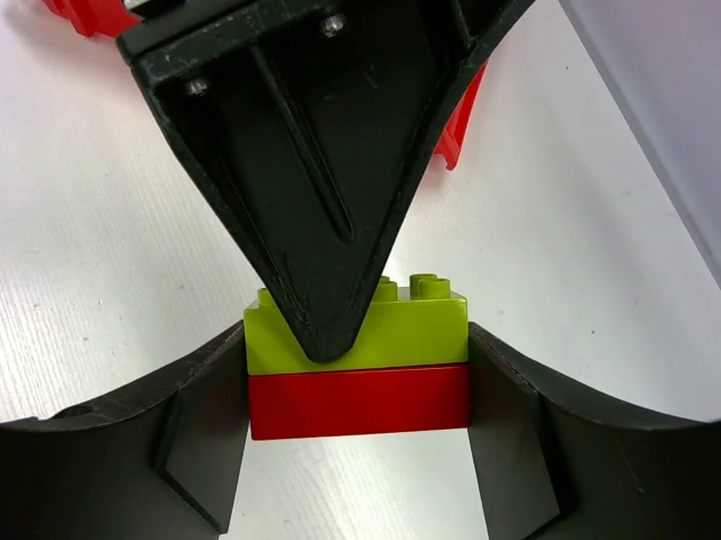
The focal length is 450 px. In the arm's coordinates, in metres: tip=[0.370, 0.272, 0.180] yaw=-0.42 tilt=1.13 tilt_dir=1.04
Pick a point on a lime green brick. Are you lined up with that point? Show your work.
Lime green brick: at (417, 323)
Spot straight below the gripper: (356, 330)
Offset right in the image ≈ 0.012 m
Offset up in the image ≈ -0.001 m
Image right, in the arm's axes = (cos(yaw), sin(yaw)) = (cos(-0.42), sin(-0.42)) = (0.913, -0.408)
Image up, in the arm's axes = (-sin(yaw), cos(yaw)) = (0.408, 0.913)
Move = offset right × image right + offset up × image up = 0.012 × (0.913, -0.408) + (-0.001) × (0.408, 0.913) = (0.011, -0.006) m
New position = tip + move = (0.370, 0.272) + (0.011, -0.006) = (0.381, 0.266) m
Length of the move = √(0.011² + (-0.006)²) = 0.013 m
Lined up (within 0.02 m)? 0.013 < 0.02, so yes
